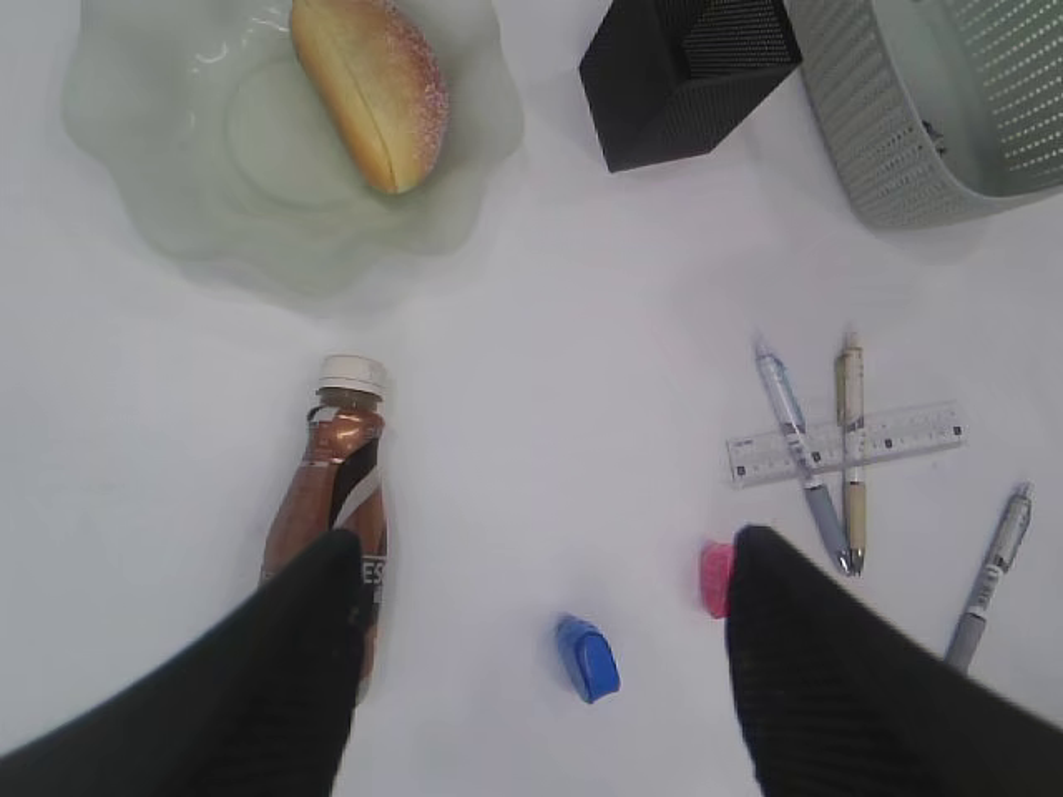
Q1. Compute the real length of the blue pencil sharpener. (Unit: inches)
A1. 1.9 inches.

